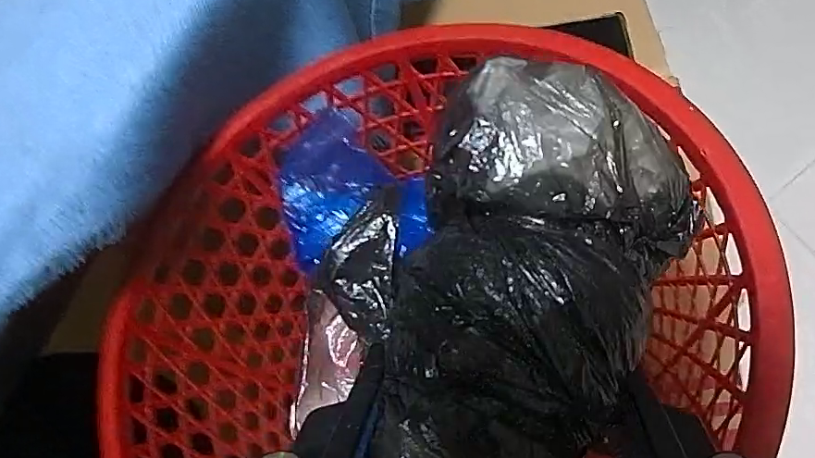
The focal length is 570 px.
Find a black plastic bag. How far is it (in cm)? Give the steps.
Location: (532, 137)
Edges: (441, 124), (689, 190)
Size in the image = sqrt((689 - 441)^2 + (190 - 124)^2) = 257 px
Real size: about 5.2 cm
Distance = focal length * real size / size in the image = 570 * 5.2 / 257 = 11.5 cm
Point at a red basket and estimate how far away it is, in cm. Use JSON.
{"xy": [203, 333], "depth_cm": 22.6}
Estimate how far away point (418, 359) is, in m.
0.092
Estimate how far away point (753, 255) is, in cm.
14.8
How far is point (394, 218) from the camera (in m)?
0.142
